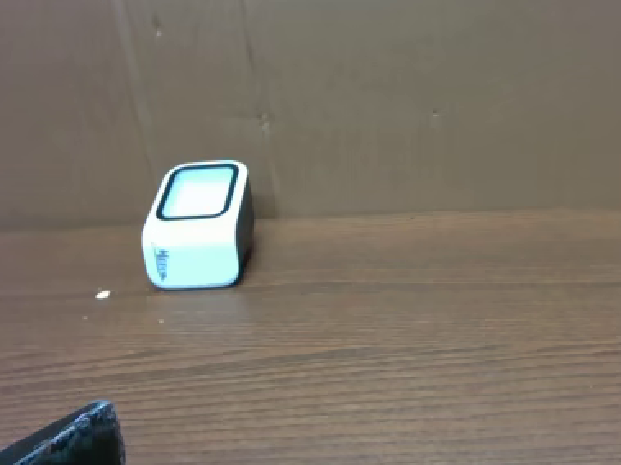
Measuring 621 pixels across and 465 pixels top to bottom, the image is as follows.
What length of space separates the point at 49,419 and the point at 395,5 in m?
0.48

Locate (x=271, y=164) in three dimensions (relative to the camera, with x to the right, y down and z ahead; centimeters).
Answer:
(-4.4, -8.1, 64.2)

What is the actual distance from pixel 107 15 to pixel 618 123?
1.869 feet

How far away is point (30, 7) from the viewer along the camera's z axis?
0.62 meters

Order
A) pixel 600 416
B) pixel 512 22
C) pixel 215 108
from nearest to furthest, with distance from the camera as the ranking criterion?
pixel 600 416 < pixel 512 22 < pixel 215 108

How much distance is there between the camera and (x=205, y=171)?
1.883ft

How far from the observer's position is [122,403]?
1.277 feet

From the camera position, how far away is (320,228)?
621 millimetres

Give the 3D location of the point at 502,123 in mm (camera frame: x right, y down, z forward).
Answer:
(214, -121, 570)

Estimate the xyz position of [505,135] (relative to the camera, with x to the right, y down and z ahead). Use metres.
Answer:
(0.219, -0.110, 0.575)

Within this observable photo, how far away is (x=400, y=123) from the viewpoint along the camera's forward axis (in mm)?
592

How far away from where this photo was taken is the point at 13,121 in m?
0.68

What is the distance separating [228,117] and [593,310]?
0.44 m

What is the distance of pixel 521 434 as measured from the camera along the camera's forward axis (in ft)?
1.01

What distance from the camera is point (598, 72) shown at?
0.53 metres

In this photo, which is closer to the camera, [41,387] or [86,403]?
[86,403]

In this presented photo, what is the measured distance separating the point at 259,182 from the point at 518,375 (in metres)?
0.40

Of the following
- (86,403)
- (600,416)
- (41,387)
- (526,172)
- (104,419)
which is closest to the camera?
(104,419)

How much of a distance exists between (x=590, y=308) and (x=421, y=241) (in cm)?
19.1

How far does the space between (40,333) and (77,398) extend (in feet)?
0.38

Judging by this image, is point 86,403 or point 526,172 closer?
point 86,403

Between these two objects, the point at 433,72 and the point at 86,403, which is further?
the point at 433,72

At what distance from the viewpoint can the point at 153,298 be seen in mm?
522
